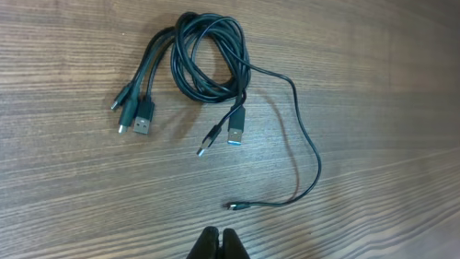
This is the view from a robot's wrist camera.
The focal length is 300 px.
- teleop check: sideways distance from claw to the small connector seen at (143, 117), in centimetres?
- 6.7 centimetres left.
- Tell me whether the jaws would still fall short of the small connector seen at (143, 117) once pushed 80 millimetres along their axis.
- Yes.
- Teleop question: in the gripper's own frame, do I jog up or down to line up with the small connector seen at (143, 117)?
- Down.
